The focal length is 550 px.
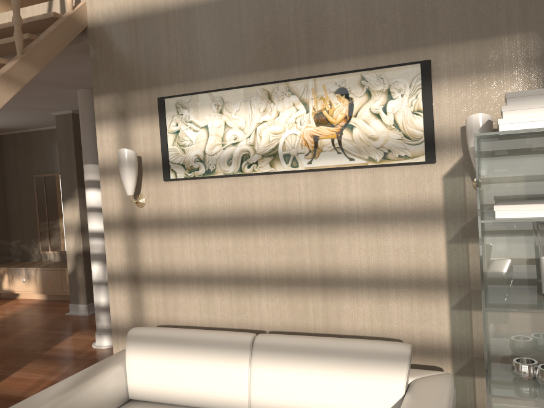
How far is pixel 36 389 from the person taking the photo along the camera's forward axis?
410cm

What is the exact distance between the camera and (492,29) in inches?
98.5

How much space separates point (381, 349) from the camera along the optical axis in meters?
2.37

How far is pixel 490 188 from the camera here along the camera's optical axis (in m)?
2.30

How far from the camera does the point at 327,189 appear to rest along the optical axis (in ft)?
9.34

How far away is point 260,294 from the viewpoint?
120 inches

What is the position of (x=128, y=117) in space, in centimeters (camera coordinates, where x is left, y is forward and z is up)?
(87, 328, 53)

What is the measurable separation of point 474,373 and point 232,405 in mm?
1163

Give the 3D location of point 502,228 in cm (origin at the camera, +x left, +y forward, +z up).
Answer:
(-96, 229, -10)

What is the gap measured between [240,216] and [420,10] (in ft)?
4.57

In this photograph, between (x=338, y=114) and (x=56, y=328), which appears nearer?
(x=338, y=114)

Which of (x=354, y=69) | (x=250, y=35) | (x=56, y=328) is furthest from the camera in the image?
(x=56, y=328)

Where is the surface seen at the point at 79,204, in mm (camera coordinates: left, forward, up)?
(2257, 6325, -7)

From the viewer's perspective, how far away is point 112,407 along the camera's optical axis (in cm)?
269

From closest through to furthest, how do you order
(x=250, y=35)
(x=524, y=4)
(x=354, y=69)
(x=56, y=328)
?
1. (x=524, y=4)
2. (x=354, y=69)
3. (x=250, y=35)
4. (x=56, y=328)

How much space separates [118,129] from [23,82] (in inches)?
24.5

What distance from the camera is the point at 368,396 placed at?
2.33 metres

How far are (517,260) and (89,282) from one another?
17.3ft

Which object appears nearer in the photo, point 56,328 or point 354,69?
point 354,69

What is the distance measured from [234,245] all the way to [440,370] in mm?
1244

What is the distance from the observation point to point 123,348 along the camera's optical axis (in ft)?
11.2

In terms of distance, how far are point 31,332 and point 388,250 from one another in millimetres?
4506

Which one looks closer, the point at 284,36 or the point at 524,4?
the point at 524,4
